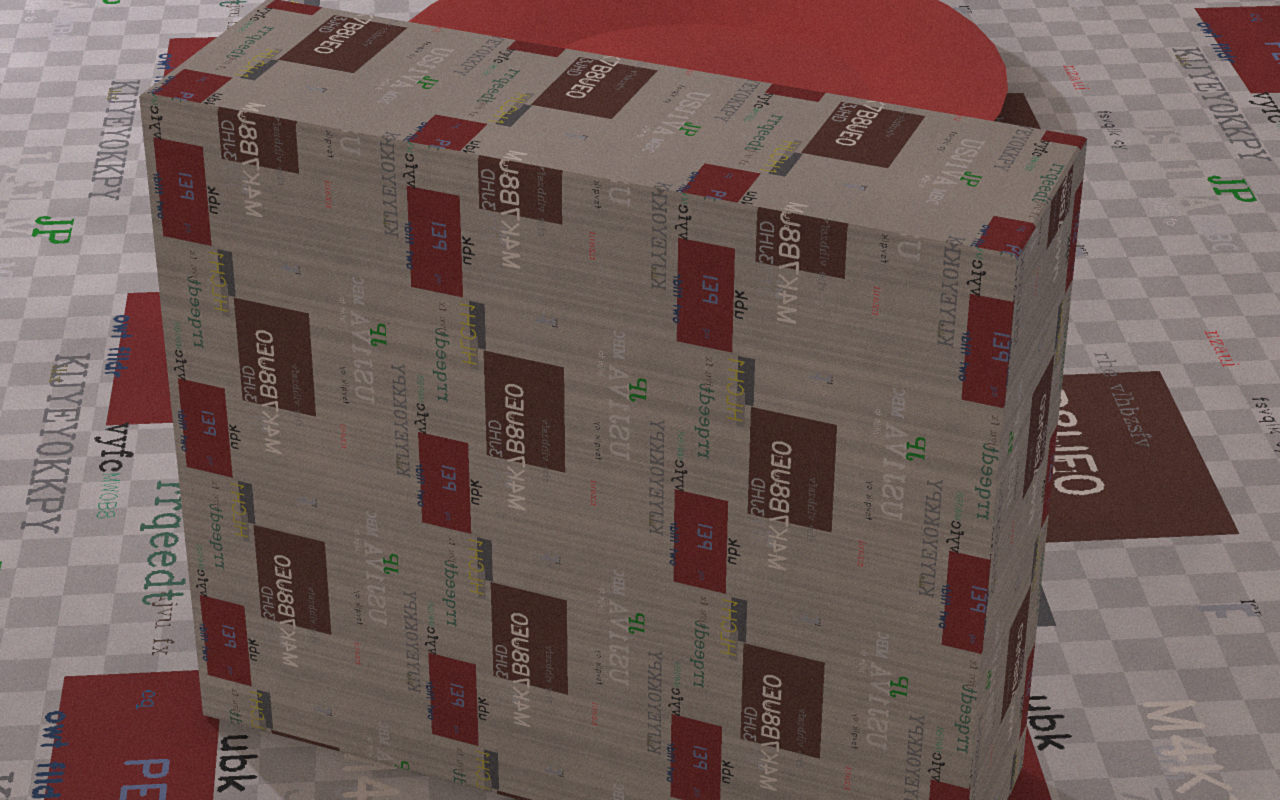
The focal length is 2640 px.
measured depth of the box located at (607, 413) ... 59.7 centimetres
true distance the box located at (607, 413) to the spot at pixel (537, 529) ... 4.1 centimetres
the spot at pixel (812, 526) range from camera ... 59.1 centimetres
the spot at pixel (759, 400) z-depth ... 57.9 centimetres
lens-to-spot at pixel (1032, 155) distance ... 57.7 centimetres
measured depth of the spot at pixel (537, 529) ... 62.1 centimetres
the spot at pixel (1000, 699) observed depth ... 62.7 centimetres
